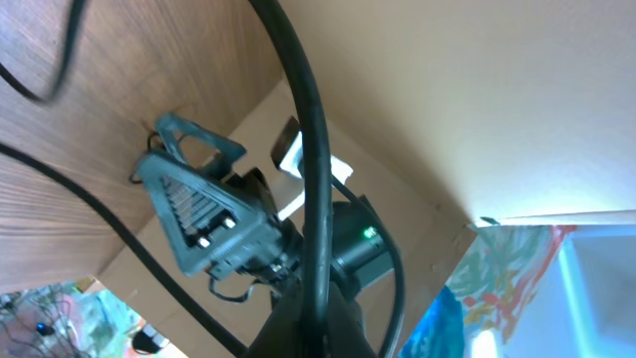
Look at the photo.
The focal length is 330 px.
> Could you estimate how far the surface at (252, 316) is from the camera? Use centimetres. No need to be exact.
91 cm.
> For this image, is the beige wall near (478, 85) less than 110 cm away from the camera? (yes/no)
Yes.
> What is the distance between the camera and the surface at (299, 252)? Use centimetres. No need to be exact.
29 cm.
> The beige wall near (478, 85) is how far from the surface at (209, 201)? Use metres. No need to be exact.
0.47 m.
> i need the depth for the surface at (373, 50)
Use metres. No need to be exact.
0.62 m.
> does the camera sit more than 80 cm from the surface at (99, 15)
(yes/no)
No.
